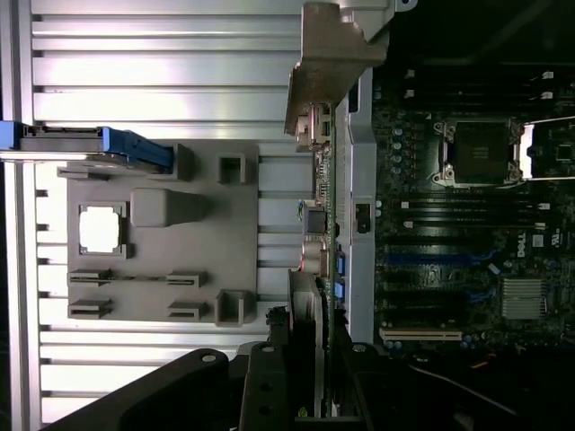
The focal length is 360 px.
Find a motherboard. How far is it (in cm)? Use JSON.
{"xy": [476, 202], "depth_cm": 38.2}
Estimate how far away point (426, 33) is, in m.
0.307
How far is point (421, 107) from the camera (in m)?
0.378
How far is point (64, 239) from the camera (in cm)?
41.3
